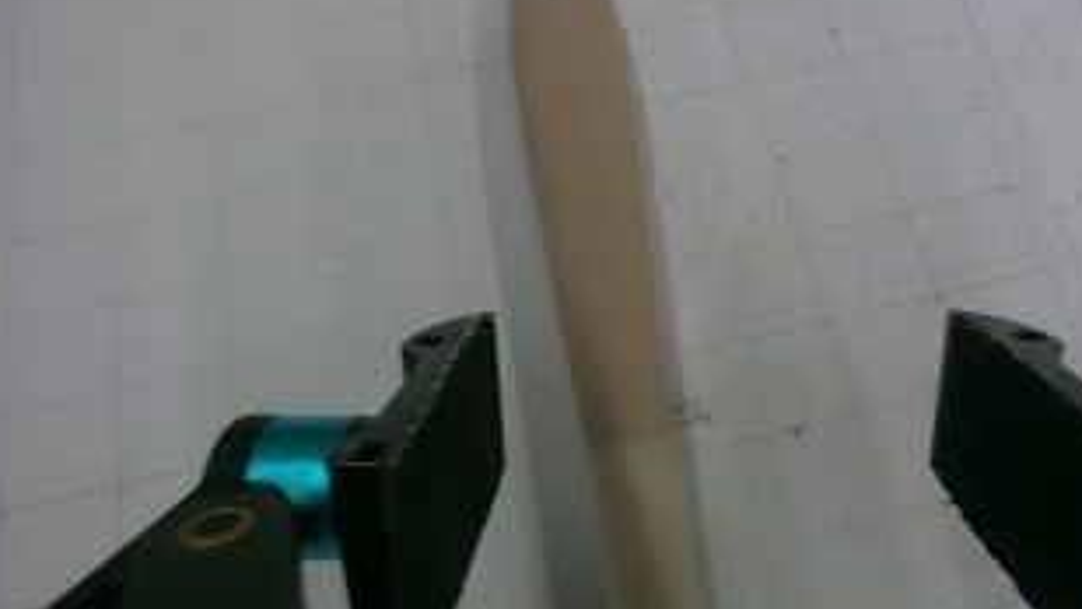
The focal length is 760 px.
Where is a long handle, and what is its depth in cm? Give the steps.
Location: (576, 99)
Edges: (569, 350), (659, 338)
Span in the image = sqrt((659 - 569)^2 + (350 - 338)^2) = 91 px
Actual span ≈ 1.7 cm
Distance = focal length * actual span / span in the image = 760 * 1.7 / 91 = 14.2 cm
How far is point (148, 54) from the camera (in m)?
0.18
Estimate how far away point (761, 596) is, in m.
0.14
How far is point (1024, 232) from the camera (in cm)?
15.5
